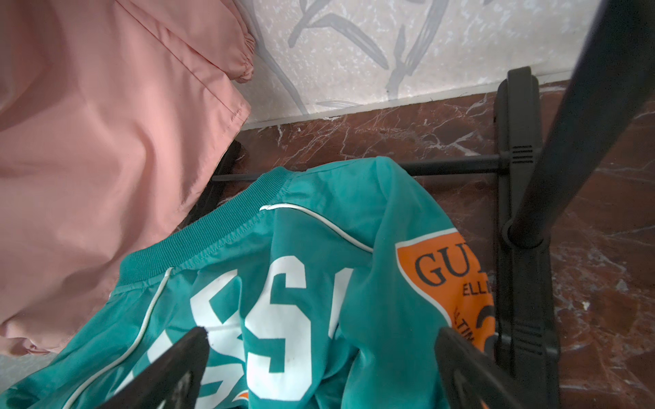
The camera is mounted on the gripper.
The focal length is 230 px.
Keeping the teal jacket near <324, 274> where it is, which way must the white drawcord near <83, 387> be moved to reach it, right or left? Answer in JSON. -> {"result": "right"}
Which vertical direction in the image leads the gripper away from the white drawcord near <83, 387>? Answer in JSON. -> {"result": "up"}
